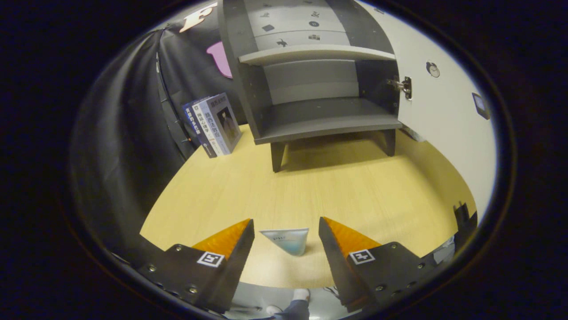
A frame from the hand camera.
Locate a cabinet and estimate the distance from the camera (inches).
(x=310, y=89), 18.8 inches
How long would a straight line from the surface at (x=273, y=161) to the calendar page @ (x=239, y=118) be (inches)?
can't see any calendar page
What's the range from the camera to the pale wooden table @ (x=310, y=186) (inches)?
13.2 inches
